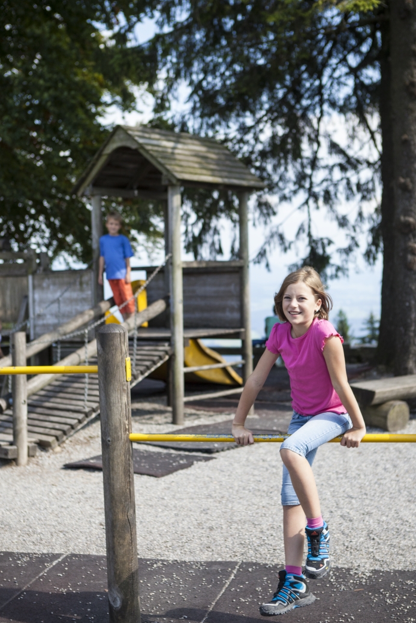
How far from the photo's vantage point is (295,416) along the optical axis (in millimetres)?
3272

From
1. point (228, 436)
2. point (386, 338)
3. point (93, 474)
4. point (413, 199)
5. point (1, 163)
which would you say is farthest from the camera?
point (1, 163)

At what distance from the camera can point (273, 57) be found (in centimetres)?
1240

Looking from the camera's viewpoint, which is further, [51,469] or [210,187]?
[210,187]

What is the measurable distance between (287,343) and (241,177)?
272 inches

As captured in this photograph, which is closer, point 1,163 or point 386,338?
point 386,338

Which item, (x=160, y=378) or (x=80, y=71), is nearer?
(x=160, y=378)

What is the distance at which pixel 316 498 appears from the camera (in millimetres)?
3041

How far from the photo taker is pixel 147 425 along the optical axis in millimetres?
8936

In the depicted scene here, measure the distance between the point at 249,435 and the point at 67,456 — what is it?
4720mm

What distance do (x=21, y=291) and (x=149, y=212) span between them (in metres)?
3.78

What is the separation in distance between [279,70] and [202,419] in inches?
274

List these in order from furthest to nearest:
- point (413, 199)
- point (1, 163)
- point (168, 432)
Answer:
point (1, 163)
point (413, 199)
point (168, 432)

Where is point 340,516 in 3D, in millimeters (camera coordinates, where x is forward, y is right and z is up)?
(4990, 937, -1450)

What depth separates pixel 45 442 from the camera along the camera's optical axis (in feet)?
24.0

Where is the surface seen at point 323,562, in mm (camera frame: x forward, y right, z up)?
(3022, 496, -1073)

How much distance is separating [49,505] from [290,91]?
407 inches

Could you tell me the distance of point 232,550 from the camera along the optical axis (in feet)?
14.2

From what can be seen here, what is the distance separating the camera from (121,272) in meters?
9.44

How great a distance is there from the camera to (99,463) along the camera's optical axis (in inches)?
262

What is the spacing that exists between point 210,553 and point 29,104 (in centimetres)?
1268

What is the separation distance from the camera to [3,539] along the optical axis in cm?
469

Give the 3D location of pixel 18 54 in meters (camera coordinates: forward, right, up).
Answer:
(16.27, -4.32, 5.86)
